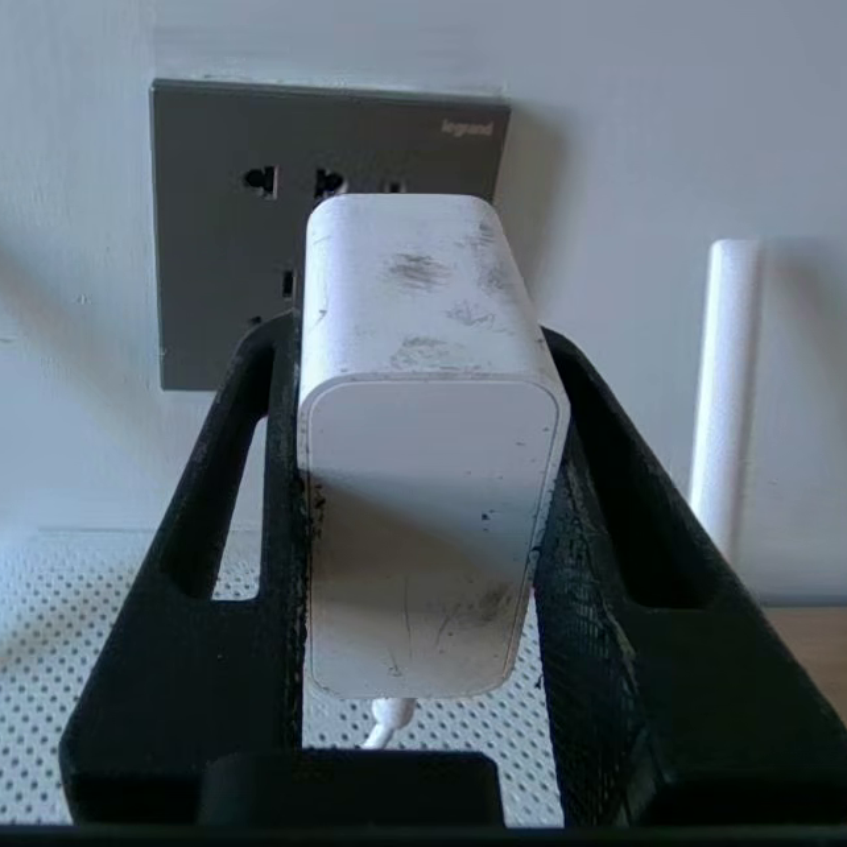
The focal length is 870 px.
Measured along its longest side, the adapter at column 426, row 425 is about three inches.
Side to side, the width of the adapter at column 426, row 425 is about one inch.
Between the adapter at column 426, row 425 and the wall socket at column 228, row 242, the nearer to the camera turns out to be the adapter.
